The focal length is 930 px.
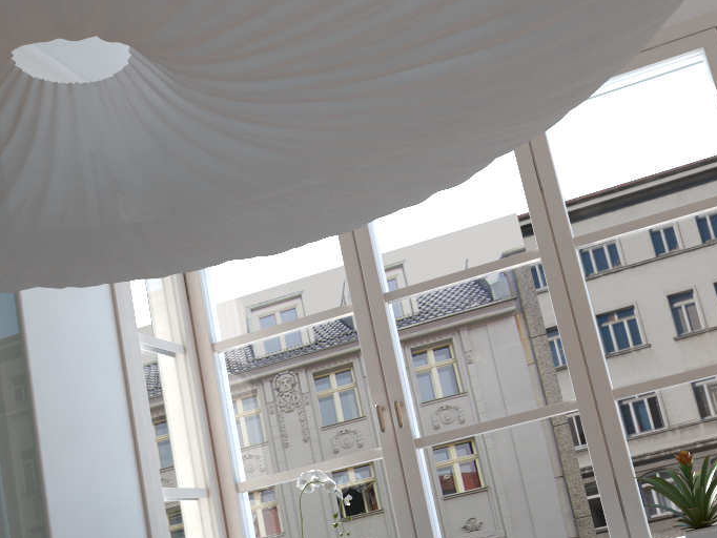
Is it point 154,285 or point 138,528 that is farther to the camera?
point 154,285

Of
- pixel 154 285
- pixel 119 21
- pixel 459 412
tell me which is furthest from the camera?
pixel 459 412

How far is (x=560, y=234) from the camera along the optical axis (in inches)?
123

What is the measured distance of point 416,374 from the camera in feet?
203

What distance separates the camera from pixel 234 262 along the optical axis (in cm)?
3189

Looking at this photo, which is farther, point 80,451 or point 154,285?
point 154,285

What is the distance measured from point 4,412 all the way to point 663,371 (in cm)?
5698

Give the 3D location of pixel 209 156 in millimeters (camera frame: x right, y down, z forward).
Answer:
(-161, -121, 1042)

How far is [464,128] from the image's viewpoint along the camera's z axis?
1.08 metres

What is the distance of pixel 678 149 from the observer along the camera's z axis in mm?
26814

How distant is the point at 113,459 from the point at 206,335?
2.58 feet

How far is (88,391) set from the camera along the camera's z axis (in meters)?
2.80

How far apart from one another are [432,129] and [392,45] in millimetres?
201

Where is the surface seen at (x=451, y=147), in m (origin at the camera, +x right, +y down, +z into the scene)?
(0.11, -0.14, 1.13)

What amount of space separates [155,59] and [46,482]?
6.15ft

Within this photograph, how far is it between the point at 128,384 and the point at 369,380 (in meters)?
0.81

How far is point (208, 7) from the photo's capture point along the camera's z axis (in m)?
0.77

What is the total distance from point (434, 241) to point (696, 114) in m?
36.4

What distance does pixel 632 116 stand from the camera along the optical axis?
27444 millimetres

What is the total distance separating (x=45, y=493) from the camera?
2.48 m

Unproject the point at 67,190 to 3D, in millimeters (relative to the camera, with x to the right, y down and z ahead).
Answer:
(-317, -84, 1053)

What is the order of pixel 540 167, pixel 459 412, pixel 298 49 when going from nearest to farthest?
pixel 298 49, pixel 540 167, pixel 459 412

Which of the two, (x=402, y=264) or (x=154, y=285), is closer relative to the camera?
(x=154, y=285)
